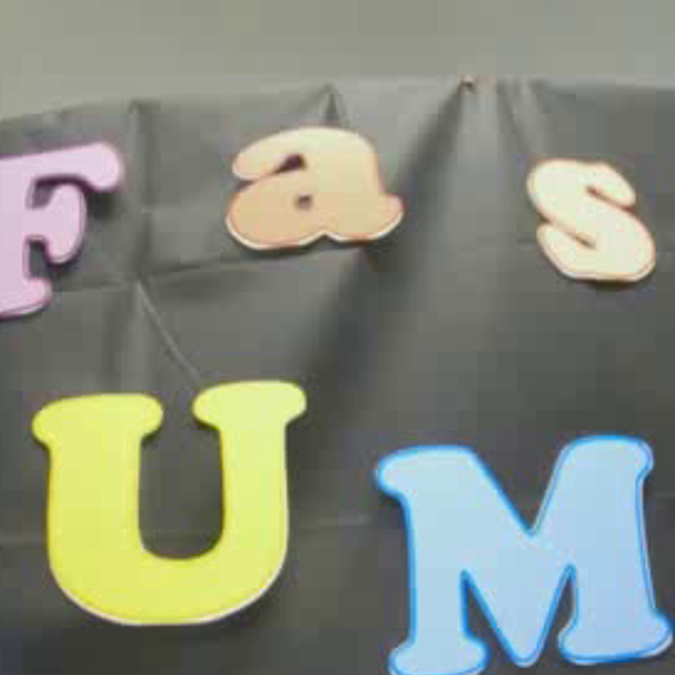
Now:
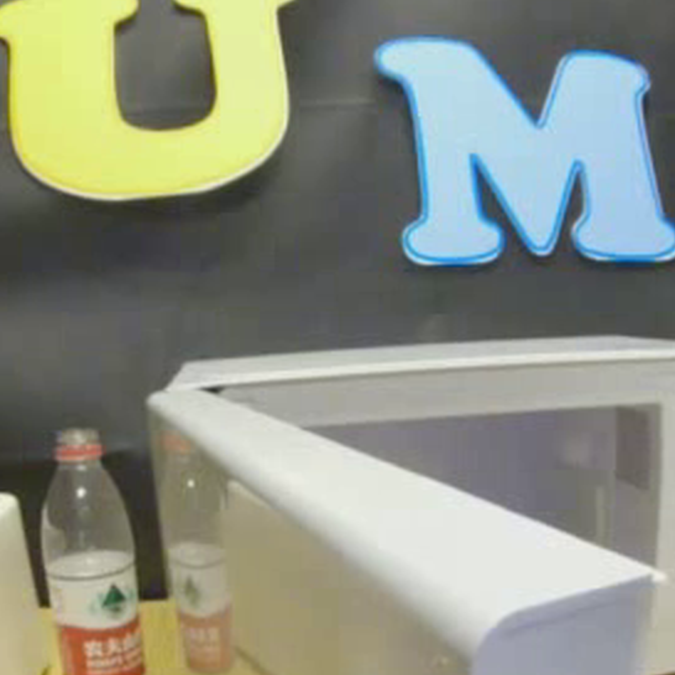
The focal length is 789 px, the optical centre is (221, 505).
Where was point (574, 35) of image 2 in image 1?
[579, 411]
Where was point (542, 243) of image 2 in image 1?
[527, 654]
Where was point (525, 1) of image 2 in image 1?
[532, 374]
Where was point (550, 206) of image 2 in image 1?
[537, 615]
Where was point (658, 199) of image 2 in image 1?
[652, 590]
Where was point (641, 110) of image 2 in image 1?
[642, 494]
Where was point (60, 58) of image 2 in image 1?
[92, 473]
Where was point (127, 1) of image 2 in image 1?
[153, 411]
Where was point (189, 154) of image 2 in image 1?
[198, 584]
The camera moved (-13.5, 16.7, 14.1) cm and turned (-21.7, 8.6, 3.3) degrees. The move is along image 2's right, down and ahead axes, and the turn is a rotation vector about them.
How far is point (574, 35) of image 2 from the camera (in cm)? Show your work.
In image 1: (579, 411)
Lens distortion: too large to triangulate
Depth: about 76.2 cm
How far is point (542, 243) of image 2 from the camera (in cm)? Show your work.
In image 1: (527, 654)
Lens distortion: too large to triangulate
Depth: about 80.2 cm
